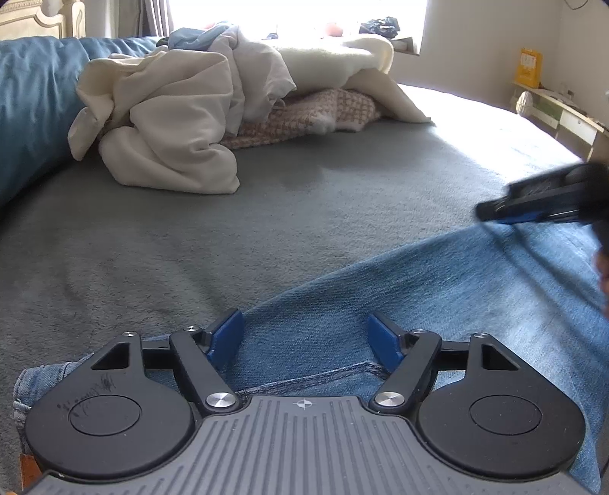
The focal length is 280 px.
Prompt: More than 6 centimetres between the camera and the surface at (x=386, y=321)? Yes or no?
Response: Yes

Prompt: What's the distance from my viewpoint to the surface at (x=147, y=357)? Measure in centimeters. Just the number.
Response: 8.7

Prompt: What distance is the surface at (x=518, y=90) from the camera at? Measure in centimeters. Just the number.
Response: 125.0

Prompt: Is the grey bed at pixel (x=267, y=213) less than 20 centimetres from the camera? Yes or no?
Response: No

